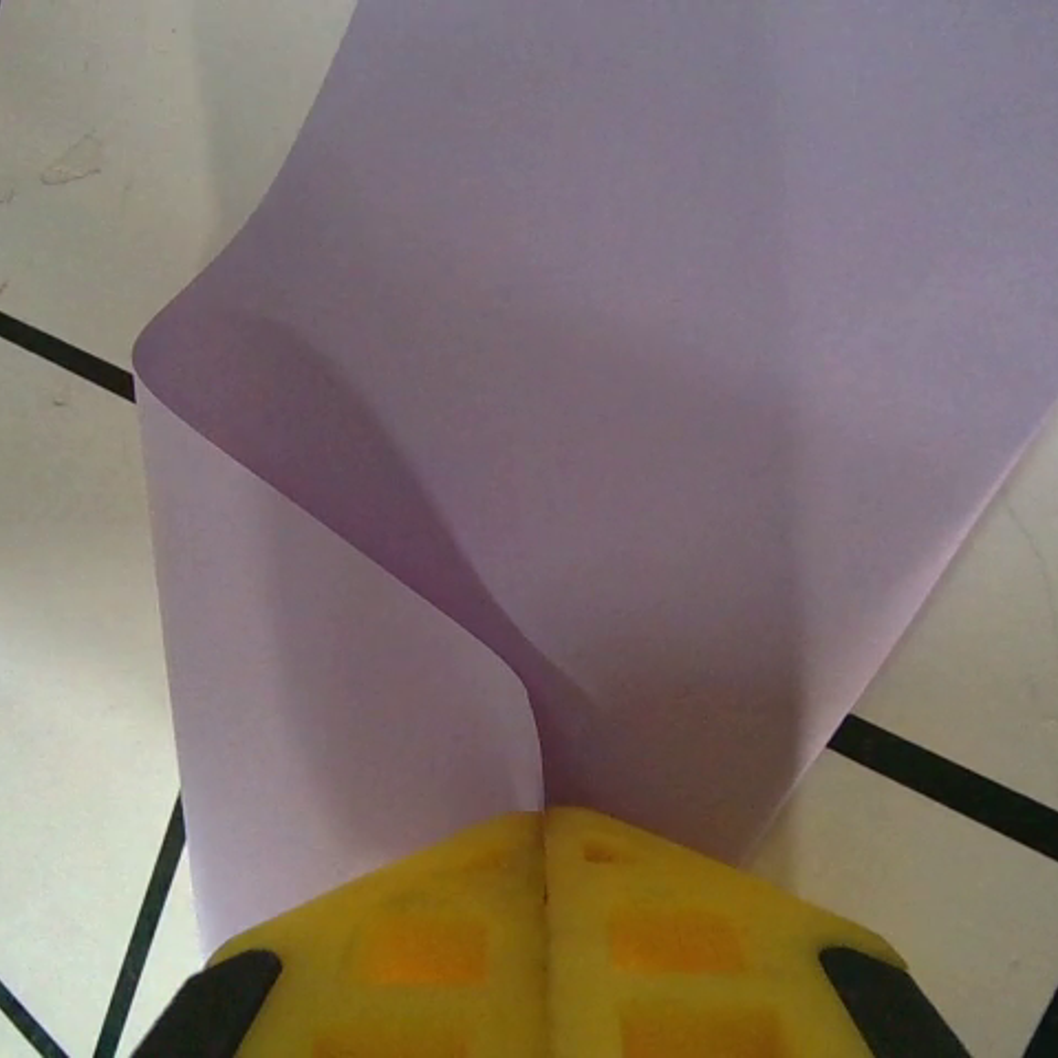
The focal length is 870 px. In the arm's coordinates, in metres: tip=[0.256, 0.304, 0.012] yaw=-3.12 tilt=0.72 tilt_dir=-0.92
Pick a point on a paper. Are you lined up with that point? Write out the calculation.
Paper: at (649, 325)
Where the gripper would land, going straight down: (555, 853)
Gap right in the picture ≈ 0.013 m
Gap up in the picture ≈ 0.057 m
Picture right, in the arm's axes = (cos(yaw), sin(yaw)) = (cos(-3.12), sin(-3.12)) = (-1.000, -0.022)
Picture up, in the arm's axes = (-sin(yaw), cos(yaw)) = (0.022, -1.000)
Move = gap right × picture right + gap up × picture up = 0.013 × (-1.000, -0.022) + 0.057 × (0.022, -1.000) = (-0.012, -0.057) m
Goal = tip + move = (0.256, 0.304) + (-0.012, -0.057) = (0.244, 0.247) m
Distance to move = √((-0.012)² + (-0.057)²) = 0.058 m
Lined up (within 0.02 m)? 0.058 ≥ 0.02, so no
